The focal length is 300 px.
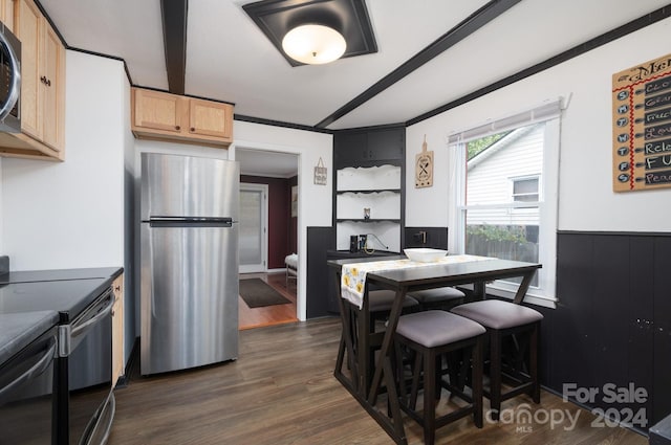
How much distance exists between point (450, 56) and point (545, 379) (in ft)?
7.82

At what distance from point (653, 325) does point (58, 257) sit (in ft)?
11.8

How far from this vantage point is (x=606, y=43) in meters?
1.84

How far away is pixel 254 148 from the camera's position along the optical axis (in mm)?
3332

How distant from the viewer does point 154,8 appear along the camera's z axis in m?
1.65

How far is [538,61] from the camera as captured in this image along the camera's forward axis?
2.16m

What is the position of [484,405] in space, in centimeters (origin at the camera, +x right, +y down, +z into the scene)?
(97, 120, 196)

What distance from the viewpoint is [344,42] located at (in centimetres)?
173

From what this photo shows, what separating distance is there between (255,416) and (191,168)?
5.87 ft

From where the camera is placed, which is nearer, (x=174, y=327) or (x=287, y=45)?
(x=287, y=45)

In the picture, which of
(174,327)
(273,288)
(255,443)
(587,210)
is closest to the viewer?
(255,443)

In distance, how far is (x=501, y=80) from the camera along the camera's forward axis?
2434 mm

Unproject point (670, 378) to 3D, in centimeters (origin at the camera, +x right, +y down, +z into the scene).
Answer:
(176, 82, 158)

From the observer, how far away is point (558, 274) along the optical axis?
2.08 m

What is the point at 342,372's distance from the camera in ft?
7.84

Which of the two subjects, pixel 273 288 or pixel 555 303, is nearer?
pixel 555 303

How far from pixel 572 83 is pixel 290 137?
8.61 feet

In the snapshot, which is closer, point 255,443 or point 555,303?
point 255,443

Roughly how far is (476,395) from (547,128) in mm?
1854

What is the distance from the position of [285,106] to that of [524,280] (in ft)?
8.51

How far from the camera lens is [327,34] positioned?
65.9 inches

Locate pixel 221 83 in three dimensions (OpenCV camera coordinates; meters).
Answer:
(-0.95, -1.17, 2.53)

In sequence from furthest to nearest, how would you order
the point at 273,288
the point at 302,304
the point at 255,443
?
the point at 273,288 > the point at 302,304 > the point at 255,443
